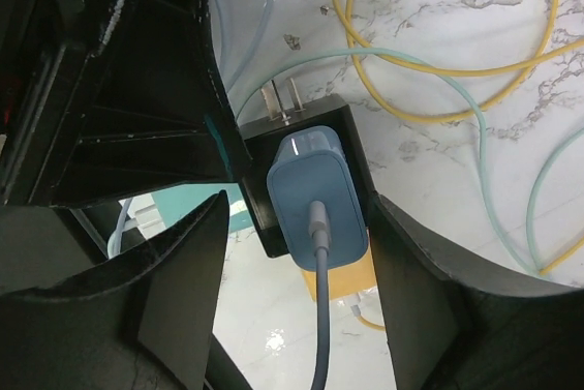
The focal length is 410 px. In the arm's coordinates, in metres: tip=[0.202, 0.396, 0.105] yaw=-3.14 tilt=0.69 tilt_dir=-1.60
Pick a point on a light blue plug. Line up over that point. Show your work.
Light blue plug: at (317, 195)
Spot straight below the gripper: (296, 204)
Offset right in the picture ≈ 0.007 m
Offset up in the picture ≈ 0.008 m
Picture right, in the arm's axes = (cos(yaw), sin(yaw)) = (cos(-3.14), sin(-3.14)) = (-1.000, -0.002)
Picture up, in the arm's axes = (-sin(yaw), cos(yaw)) = (0.002, -1.000)
Move = offset right · picture right + offset up · picture up = 0.007 · (-1.000, -0.002) + 0.008 · (0.002, -1.000) = (-0.007, -0.008) m
Target = tip + move = (0.202, 0.396) + (-0.007, -0.008) = (0.195, 0.388) m
Length of the move = √((-0.007)² + (-0.008)²) = 0.011 m
Lined up to begin with (within 0.02 m)? 0.011 < 0.02, so yes
